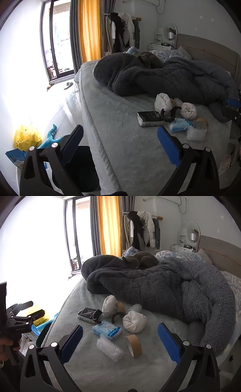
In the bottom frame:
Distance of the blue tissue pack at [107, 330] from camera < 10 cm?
no
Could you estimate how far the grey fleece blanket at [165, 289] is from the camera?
It's about 31.0 cm away.
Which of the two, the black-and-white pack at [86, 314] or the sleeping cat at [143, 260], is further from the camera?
I'd go with the sleeping cat.
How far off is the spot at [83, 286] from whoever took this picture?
Roughly 51.9 cm from the viewpoint.
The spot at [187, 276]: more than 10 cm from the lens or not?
yes
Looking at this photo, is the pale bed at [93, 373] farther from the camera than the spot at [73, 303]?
no
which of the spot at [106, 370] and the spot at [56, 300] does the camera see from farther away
The spot at [56, 300] sits farther back.
